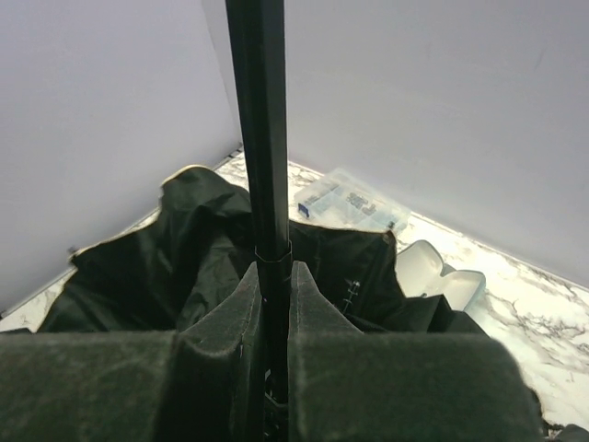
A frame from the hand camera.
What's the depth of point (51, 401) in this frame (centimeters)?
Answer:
3.0cm
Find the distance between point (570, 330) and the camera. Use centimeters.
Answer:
52.7cm
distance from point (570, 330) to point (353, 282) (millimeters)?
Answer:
435mm
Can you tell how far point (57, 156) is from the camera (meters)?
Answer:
0.671m
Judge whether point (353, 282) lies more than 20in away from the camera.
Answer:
No
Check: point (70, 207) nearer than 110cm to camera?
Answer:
Yes
